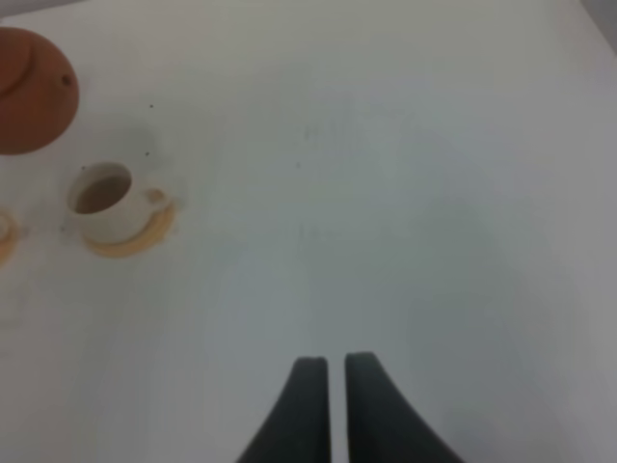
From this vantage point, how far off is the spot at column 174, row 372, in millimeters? Close to 394 millimeters.
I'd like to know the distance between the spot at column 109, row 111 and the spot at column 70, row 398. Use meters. roughly 0.297 meters
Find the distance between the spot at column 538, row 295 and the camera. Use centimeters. Depth: 40.0 centimeters.
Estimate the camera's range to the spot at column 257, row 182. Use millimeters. Roughly 495 millimeters.
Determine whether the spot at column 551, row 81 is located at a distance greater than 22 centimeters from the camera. yes
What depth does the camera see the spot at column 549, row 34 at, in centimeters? I'd say 57.4 centimeters.
